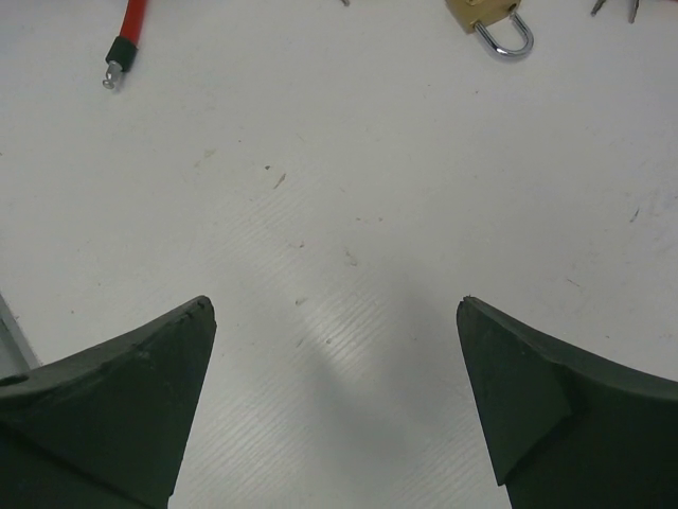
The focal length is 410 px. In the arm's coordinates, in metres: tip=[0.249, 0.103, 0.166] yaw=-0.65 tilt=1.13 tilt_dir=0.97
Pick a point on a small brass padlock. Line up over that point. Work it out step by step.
Small brass padlock: pixel (474, 15)
Going straight down, the gripper lands at: (359, 334)
Error right in the picture ≈ 0.096 m
Error up in the picture ≈ 0.252 m
Picture right, in the arm's axes = (cos(yaw), sin(yaw)) = (cos(-0.65), sin(-0.65)) = (0.796, -0.605)
Picture up, in the arm's axes = (-sin(yaw), cos(yaw)) = (0.605, 0.796)
Move = error right * picture right + error up * picture up = 0.096 * (0.796, -0.605) + 0.252 * (0.605, 0.796) = (0.229, 0.143) m
Target = tip + move = (0.249, 0.103) + (0.229, 0.143) = (0.478, 0.246) m
Distance to move = sqrt(0.229^2 + 0.143^2) = 0.270 m
Lined up before the move (within 0.02 m)? 0.270 >= 0.02, so no
